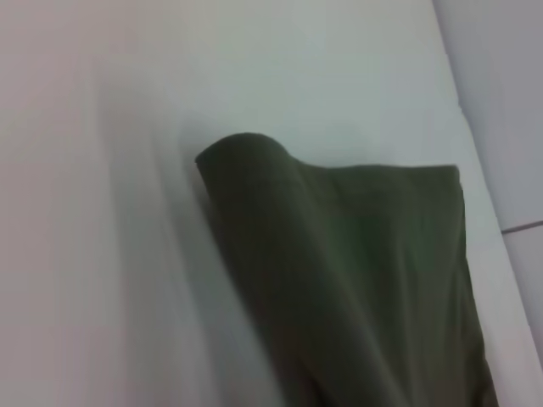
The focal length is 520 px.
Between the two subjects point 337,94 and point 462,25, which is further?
point 462,25

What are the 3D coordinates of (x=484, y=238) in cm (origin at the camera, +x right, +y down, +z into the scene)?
(24.6, 3.6, 58.9)

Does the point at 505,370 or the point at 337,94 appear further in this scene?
the point at 505,370

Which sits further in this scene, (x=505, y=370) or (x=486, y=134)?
(x=486, y=134)

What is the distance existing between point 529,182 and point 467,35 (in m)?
0.228

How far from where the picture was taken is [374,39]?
472mm

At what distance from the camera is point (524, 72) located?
68.8 cm

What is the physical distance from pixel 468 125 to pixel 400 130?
12.38 inches

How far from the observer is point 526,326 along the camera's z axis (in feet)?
2.059

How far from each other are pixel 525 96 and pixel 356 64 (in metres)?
0.386

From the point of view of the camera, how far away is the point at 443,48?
739 millimetres

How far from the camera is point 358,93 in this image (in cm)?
39.5

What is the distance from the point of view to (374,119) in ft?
1.334

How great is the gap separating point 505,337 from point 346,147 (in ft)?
1.036

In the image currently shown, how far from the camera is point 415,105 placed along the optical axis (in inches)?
20.53

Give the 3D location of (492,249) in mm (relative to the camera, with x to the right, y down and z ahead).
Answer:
(263, 50, 605)

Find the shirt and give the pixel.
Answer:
[357,272]

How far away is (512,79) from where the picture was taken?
0.696 metres
